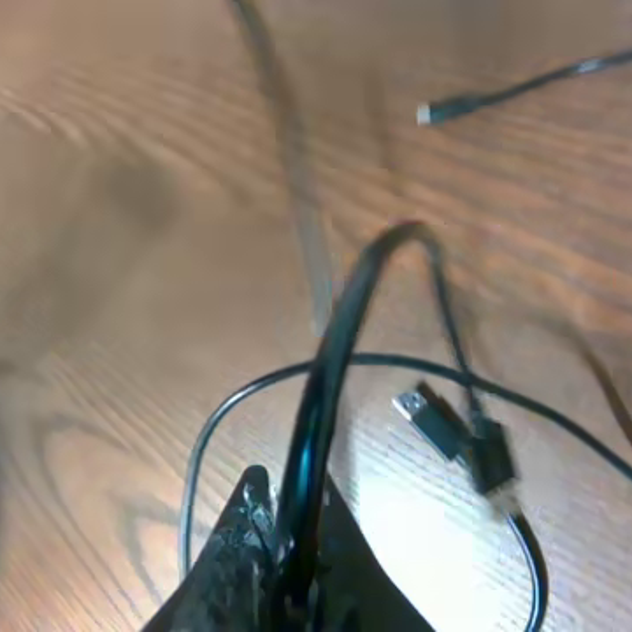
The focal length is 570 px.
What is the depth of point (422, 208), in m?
0.303
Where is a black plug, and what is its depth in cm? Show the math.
Location: (480, 450)
Opposite edges: (418, 383), (513, 484)
Apparent span = sqrt((513 - 418)^2 + (484 - 383)^2) = 139 px
Physical span ≈ 6.3 cm
Depth = focal length * physical span / apparent span = 570 * 6.3 / 139 = 25.8 cm
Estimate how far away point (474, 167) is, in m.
0.291
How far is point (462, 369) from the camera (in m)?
0.278
